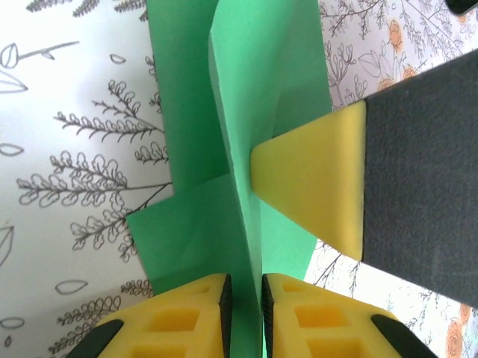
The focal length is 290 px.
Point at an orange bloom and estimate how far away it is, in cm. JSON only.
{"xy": [393, 27], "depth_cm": 20.2}
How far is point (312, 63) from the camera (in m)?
0.128
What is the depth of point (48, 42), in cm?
7.5
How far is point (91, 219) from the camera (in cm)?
7.9
